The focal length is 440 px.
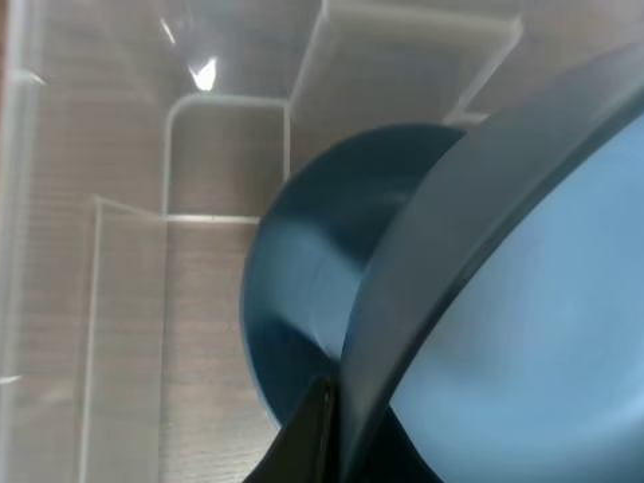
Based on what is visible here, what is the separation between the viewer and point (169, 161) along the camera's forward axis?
0.823 feet

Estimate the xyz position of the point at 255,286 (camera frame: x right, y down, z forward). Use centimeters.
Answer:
(-2.9, 2.0, 19.3)

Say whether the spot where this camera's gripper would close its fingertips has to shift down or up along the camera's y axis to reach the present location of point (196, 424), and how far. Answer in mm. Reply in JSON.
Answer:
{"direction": "down", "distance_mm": 66}

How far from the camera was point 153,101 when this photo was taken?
0.785 feet

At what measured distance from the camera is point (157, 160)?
0.248m

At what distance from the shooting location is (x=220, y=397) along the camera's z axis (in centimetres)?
24.2

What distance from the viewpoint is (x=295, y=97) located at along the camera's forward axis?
250 mm

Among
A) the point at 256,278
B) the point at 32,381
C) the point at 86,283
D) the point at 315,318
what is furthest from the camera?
the point at 315,318

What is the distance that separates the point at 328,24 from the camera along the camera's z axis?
0.591 feet

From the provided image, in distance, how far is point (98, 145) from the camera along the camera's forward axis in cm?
16.0

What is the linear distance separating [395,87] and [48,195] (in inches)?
6.76

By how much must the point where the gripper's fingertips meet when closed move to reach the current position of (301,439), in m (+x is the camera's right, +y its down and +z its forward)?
(-0.005, -0.003, -0.028)

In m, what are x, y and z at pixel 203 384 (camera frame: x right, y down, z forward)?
(-0.065, 0.079, 0.242)

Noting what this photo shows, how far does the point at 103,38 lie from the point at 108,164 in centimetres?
4.5

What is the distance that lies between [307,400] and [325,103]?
19.7 centimetres

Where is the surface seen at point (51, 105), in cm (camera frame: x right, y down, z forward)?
(-7.7, -3.9, 12.5)

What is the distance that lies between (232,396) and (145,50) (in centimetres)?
18.2

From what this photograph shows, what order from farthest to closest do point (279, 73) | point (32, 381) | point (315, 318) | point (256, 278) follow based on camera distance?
point (279, 73)
point (315, 318)
point (256, 278)
point (32, 381)

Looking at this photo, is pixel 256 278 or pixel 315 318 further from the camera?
pixel 315 318

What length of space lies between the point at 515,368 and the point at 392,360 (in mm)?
83

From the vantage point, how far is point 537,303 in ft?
0.408

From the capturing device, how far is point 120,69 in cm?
17.9

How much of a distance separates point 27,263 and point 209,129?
0.159 metres

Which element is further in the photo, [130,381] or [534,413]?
[130,381]

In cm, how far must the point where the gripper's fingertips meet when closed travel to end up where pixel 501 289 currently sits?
5.9

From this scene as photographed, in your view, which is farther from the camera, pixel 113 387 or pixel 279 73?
pixel 279 73

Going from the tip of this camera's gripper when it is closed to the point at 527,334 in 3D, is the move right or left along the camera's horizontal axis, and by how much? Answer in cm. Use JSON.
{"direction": "right", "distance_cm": 6.0}
